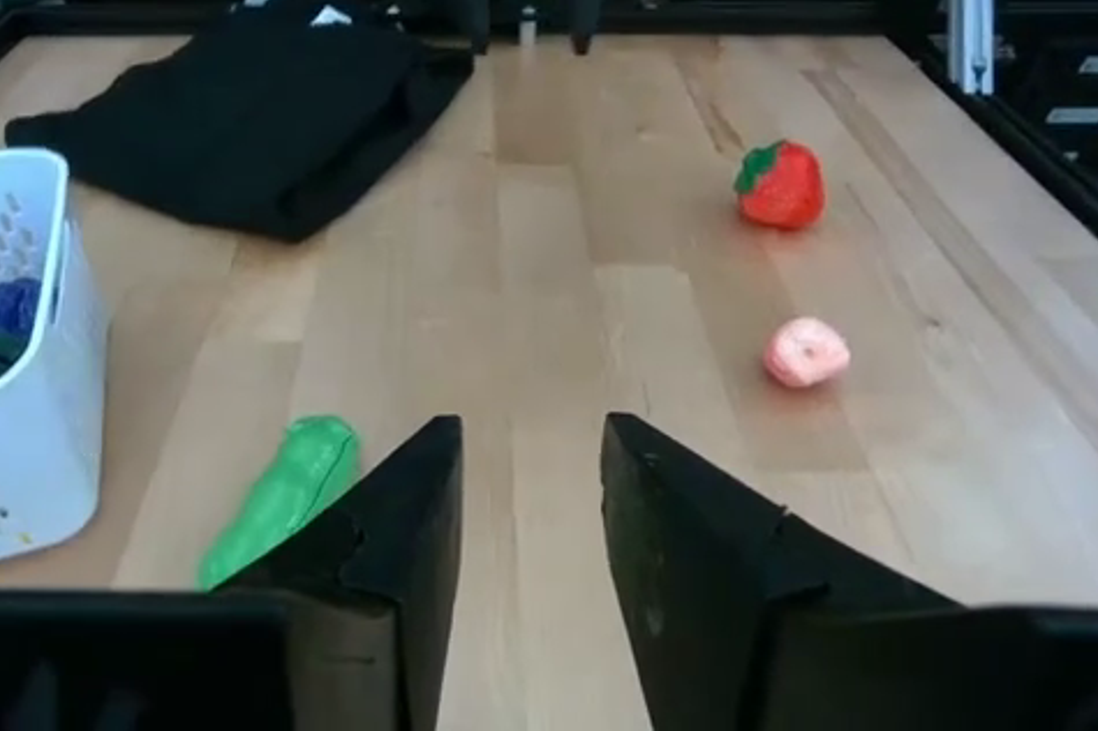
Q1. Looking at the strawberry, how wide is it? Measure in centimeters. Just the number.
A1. 4.4

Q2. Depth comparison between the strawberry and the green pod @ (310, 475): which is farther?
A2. strawberry

